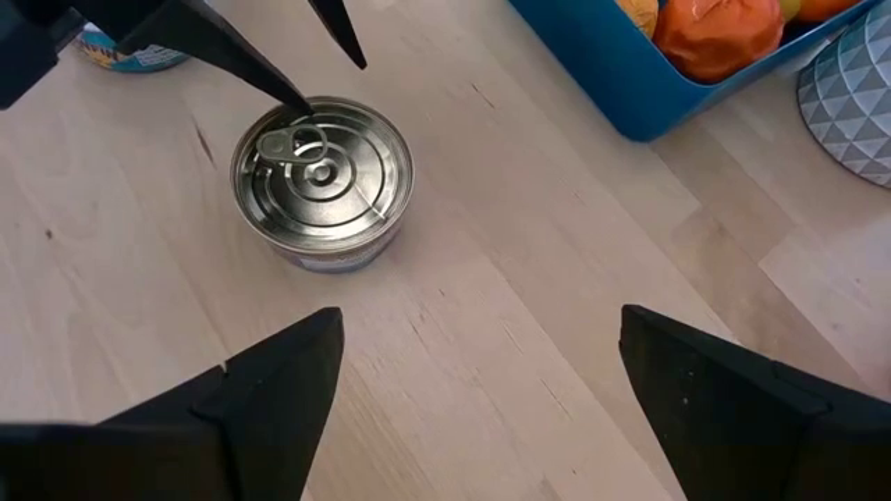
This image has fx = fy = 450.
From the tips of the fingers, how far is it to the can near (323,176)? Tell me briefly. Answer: 0.135 metres, roughly.
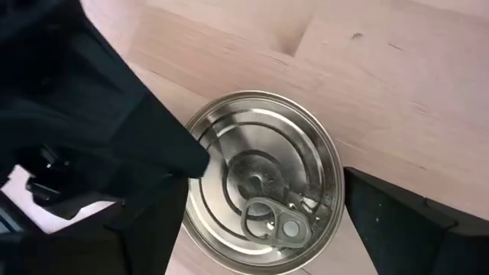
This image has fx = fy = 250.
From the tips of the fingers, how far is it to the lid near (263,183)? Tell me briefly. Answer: 0.015 metres, roughly.
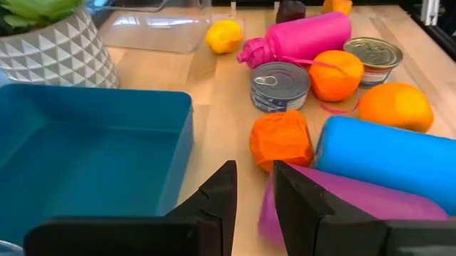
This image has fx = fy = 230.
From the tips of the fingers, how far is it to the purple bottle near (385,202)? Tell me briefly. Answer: 0.137 metres, roughly.
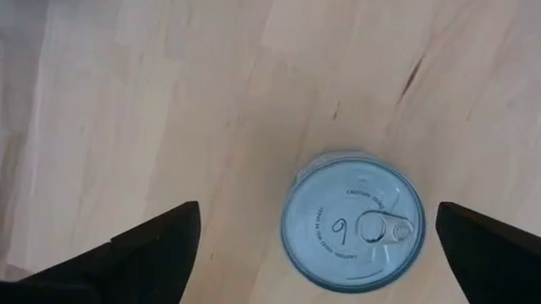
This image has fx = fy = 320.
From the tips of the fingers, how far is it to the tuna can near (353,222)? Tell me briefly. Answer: 0.083 metres, roughly.
